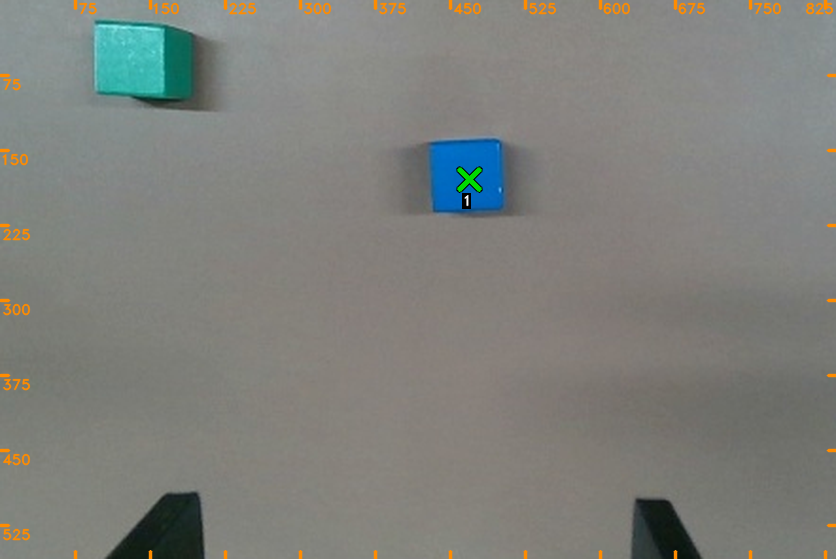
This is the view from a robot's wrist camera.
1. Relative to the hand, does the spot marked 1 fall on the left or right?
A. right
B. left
A
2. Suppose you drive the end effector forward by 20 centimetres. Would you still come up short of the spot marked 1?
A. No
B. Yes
B
